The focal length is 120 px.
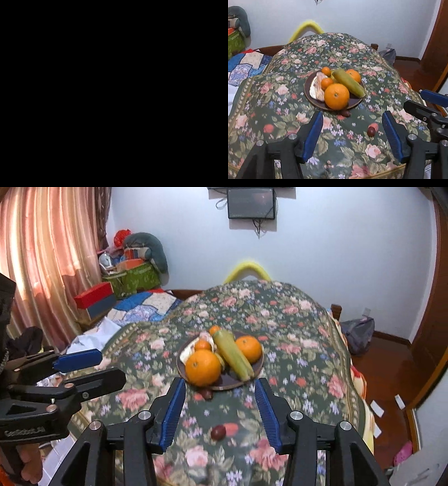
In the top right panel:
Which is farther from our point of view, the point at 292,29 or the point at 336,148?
the point at 292,29

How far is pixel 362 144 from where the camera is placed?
246 mm

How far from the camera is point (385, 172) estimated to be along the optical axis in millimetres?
192

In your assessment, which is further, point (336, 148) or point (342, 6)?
point (342, 6)

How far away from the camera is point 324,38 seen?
0.708 meters

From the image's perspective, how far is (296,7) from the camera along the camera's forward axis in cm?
116.2

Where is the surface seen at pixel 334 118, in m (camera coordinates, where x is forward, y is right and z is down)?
(0.308, -0.011, 0.075)

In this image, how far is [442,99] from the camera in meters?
0.127

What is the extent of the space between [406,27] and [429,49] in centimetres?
66.2

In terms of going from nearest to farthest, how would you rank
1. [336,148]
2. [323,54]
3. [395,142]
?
[395,142]
[336,148]
[323,54]

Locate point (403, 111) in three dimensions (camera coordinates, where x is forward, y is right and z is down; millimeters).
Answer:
(351, 212, 74)

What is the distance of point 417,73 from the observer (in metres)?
1.756

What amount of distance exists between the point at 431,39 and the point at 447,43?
38.5 cm

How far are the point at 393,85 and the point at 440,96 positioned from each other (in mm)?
313

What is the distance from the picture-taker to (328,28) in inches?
56.86

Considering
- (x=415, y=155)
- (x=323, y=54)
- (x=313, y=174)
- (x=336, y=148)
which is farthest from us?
(x=323, y=54)

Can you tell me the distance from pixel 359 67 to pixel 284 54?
0.446 meters

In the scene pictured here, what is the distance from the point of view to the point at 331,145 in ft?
0.797

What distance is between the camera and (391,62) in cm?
151.2

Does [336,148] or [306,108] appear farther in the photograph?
[306,108]

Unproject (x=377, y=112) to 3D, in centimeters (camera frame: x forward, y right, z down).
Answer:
(32.4, 10.9, 6.7)

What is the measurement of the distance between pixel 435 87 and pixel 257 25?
2.429m

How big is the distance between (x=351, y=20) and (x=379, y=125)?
1.501 meters
